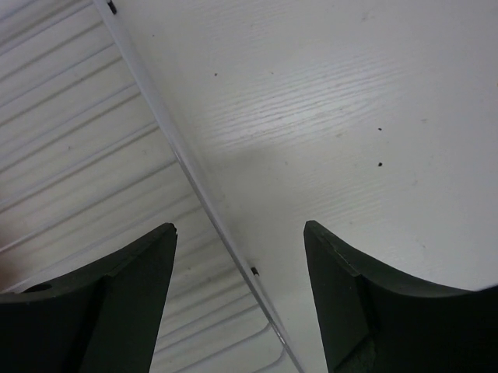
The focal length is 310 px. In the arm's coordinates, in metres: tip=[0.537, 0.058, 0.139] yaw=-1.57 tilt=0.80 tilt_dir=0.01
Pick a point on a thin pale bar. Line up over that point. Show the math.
Thin pale bar: at (194, 183)
Going straight down, the gripper lands at: (245, 203)
Offset right in the image ≈ -0.041 m
Offset up in the image ≈ 0.016 m
Image right, in the arm's axes = (cos(yaw), sin(yaw)) = (cos(-1.57), sin(-1.57)) = (0.001, -1.000)
Image up, in the arm's axes = (-sin(yaw), cos(yaw)) = (1.000, 0.001)
Move = offset right · image right + offset up · image up = -0.041 · (0.001, -1.000) + 0.016 · (1.000, 0.001) = (0.016, 0.041) m
New position = tip + move = (0.537, 0.058) + (0.016, 0.041) = (0.553, 0.099) m
Distance to move = √(0.016² + 0.041²) = 0.044 m
Lined up already (within 0.02 m)? 0.044 ≥ 0.02, so no
